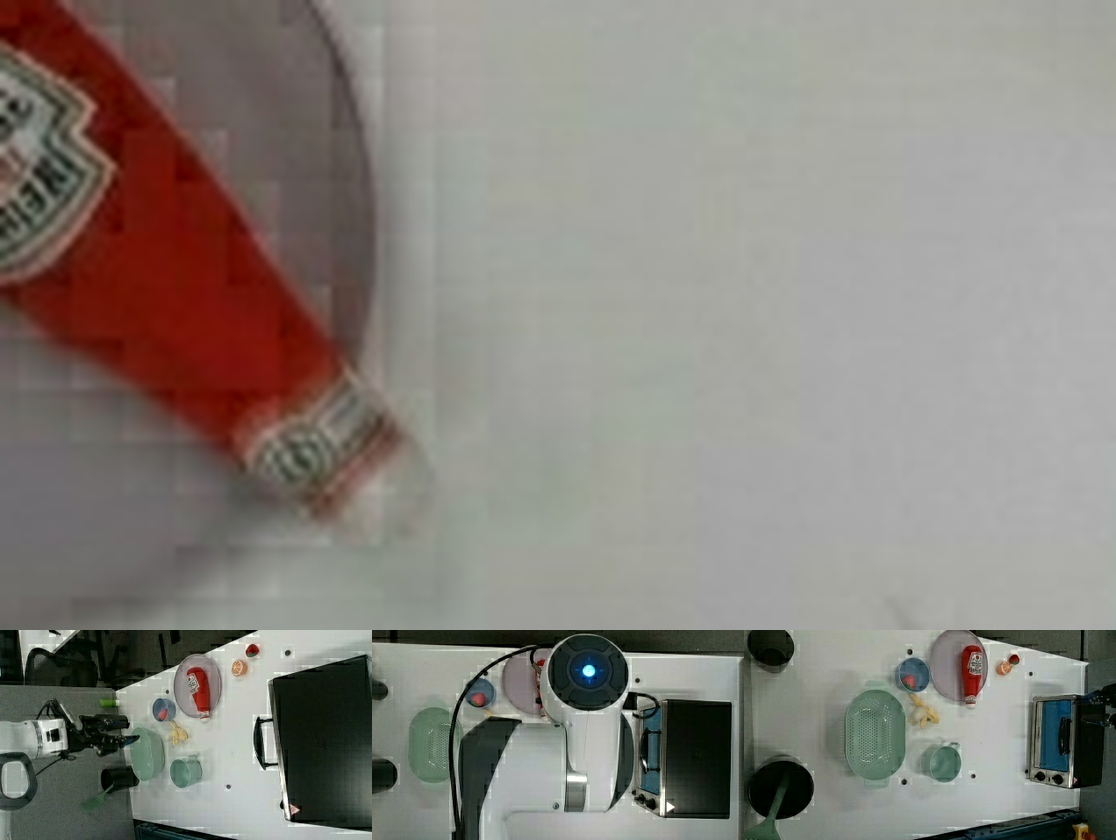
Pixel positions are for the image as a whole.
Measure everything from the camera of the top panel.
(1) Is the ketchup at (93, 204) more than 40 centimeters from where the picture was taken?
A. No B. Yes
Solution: B
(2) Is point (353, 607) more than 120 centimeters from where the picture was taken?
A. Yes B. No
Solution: B
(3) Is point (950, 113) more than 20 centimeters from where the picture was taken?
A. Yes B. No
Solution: A
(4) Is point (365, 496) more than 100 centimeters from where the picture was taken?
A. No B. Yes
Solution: A
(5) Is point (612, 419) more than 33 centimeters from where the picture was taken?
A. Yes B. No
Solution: A
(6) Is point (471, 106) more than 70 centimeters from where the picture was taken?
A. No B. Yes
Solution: A
